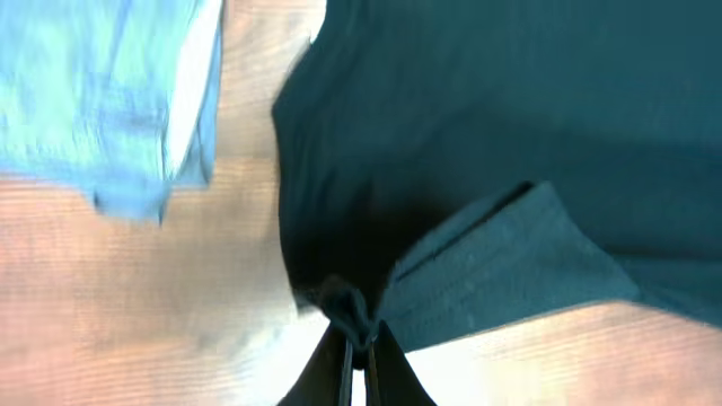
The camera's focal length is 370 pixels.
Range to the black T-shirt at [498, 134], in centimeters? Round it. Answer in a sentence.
In camera coordinates, the black T-shirt at [498, 134] has a depth of 35 cm.
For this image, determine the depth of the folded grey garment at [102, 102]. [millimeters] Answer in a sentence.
Measured from the camera, the folded grey garment at [102, 102] is 246 mm away.
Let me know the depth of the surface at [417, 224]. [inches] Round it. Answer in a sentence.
Relative to the camera, the surface at [417, 224] sits at a depth of 14 in.
